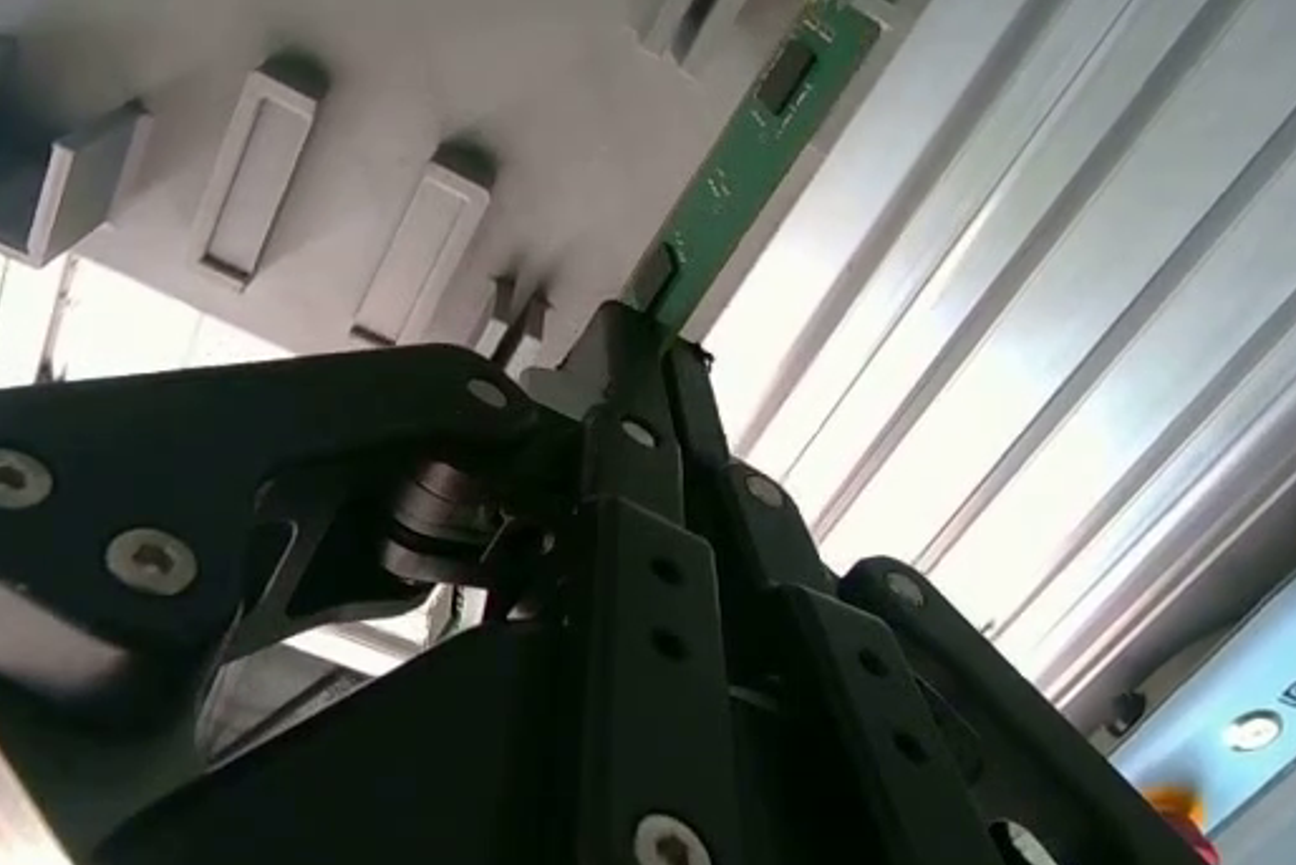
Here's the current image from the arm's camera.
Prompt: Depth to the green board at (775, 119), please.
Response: 15.6 centimeters.

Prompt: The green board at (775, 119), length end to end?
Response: 5.6 centimeters.

